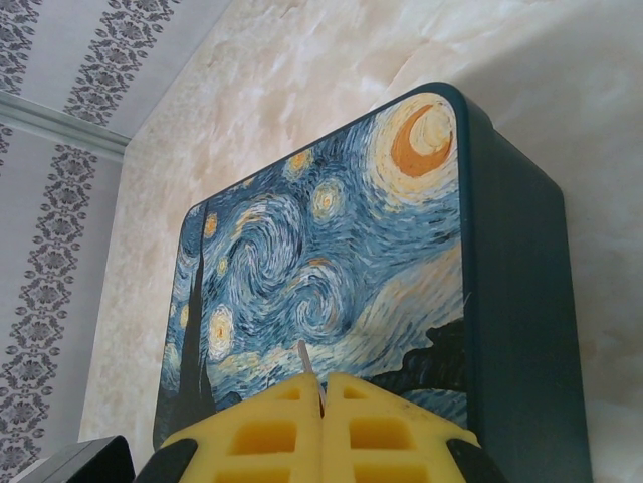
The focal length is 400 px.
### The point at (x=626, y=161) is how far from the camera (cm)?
13.3

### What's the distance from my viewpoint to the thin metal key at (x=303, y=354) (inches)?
4.8

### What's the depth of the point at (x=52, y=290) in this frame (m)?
0.648

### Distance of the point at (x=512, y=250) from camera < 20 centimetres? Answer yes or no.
yes

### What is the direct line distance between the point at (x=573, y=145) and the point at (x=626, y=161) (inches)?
0.7

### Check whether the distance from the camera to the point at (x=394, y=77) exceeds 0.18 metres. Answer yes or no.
yes

